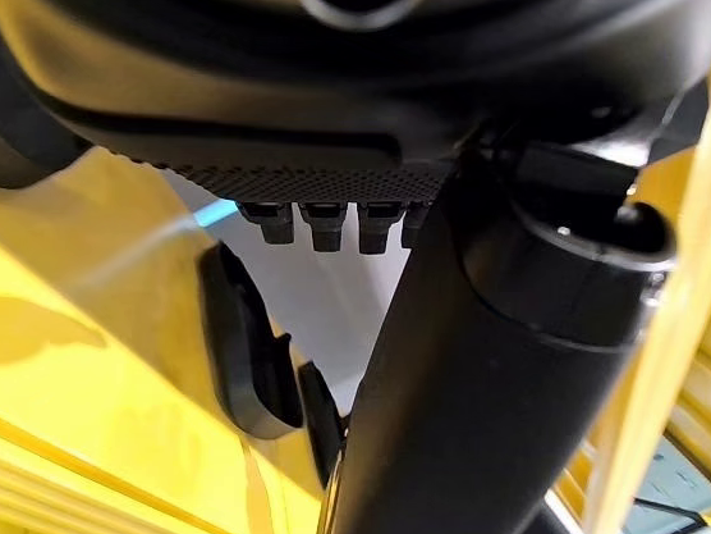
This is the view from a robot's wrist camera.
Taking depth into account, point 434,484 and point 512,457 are 0.6 in apart.
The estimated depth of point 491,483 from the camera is 2.9 in.
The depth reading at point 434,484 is 3.0 in.
